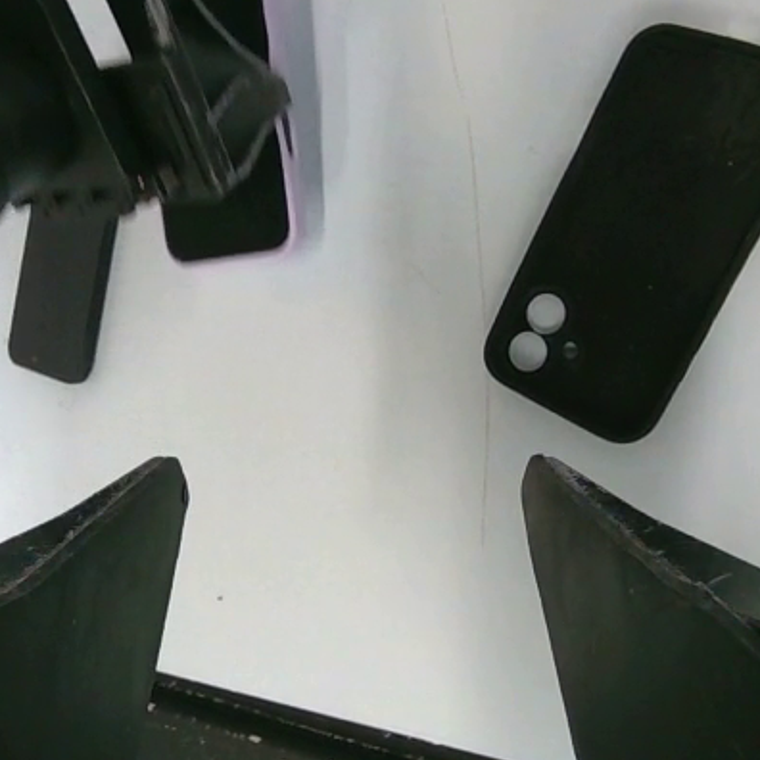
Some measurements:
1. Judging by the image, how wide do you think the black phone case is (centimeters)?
Roughly 7.7 cm
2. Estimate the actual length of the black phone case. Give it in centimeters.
Roughly 15.4 cm
